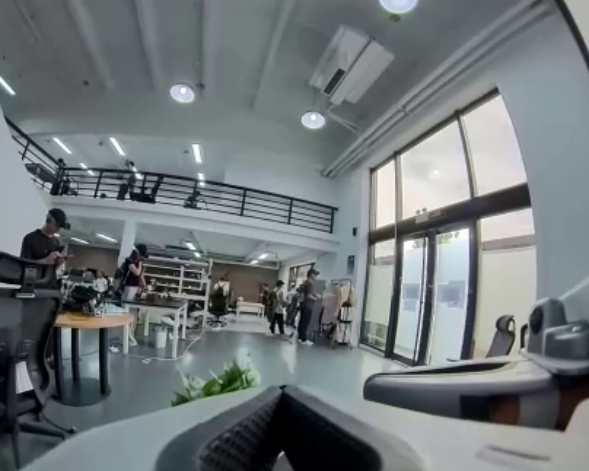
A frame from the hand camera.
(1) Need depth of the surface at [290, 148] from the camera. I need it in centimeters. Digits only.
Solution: 595.1
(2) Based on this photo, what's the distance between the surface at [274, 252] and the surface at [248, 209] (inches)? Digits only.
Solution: 61.5
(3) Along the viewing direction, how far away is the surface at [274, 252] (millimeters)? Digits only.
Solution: 6450
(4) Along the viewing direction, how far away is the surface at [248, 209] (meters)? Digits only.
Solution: 5.627
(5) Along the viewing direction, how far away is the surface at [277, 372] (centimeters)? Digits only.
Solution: 265.7
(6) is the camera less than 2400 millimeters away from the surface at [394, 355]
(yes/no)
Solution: no
